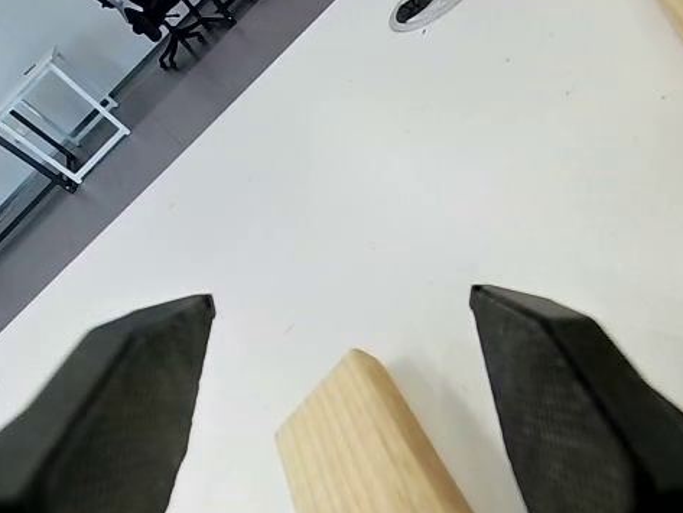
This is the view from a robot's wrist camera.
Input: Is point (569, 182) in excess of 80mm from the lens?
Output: yes
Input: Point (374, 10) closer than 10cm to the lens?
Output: no
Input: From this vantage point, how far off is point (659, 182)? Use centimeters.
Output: 14.4cm
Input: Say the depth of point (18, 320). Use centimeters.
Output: 39.4cm
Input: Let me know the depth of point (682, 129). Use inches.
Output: 6.0in
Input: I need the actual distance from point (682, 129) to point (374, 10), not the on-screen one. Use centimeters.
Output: 26.7cm
